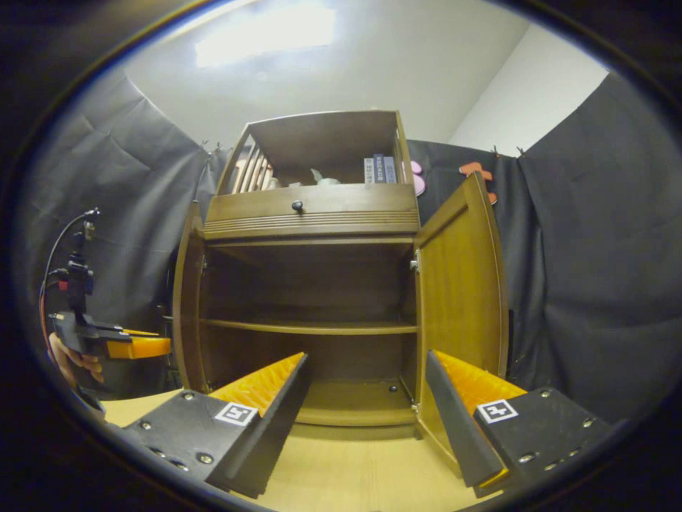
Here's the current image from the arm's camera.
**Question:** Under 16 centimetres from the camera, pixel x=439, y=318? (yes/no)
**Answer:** no

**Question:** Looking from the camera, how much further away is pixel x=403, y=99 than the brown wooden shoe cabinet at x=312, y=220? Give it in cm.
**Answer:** 118.5 centimetres

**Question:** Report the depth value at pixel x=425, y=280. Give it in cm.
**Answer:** 41.8 centimetres

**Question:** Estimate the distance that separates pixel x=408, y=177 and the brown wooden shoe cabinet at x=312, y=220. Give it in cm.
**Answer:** 28.6 centimetres

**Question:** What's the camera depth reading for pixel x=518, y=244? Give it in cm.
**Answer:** 77.7 centimetres

